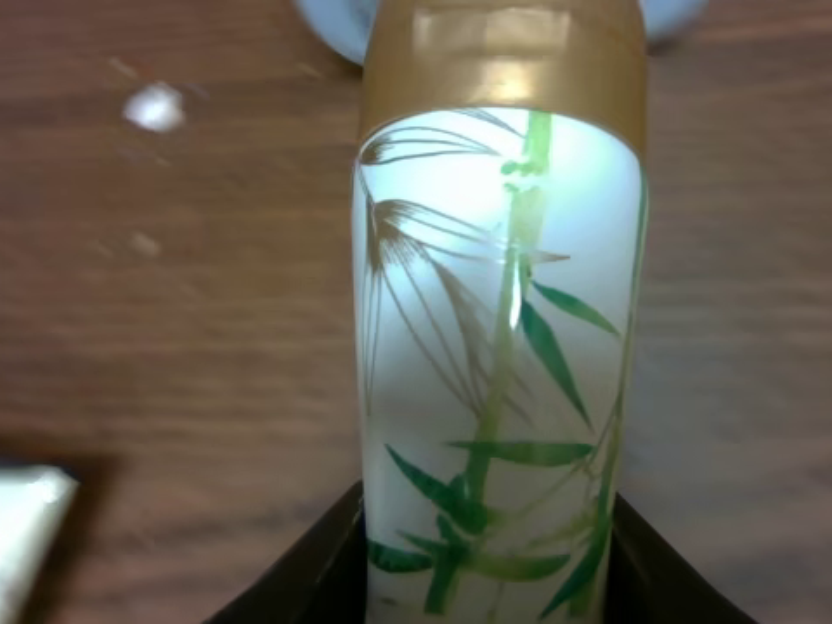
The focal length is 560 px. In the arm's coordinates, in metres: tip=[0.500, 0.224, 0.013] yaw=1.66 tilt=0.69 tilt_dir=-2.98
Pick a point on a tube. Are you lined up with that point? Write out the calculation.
Tube: pixel (500, 201)
Where the gripper would land, going straight down: (480, 516)
Error right in the image ≈ 0.004 m
Error up in the image ≈ 0.039 m
Image right, in the arm's axes = (cos(yaw), sin(yaw)) = (cos(1.66), sin(1.66)) = (-0.089, 0.996)
Image up, in the arm's axes = (-sin(yaw), cos(yaw)) = (-0.996, -0.089)
Move = error right * image right + error up * image up = 0.004 * (-0.089, 0.996) + 0.039 * (-0.996, -0.089) = (-0.039, 0.001) m
New position = tip + move = (0.500, 0.224) + (-0.039, 0.001) = (0.461, 0.225) m
Distance to move = sqrt((-0.039)^2 + 0.001^2) = 0.039 m
Lined up (within 0.02 m)? 0.039 >= 0.02, so no
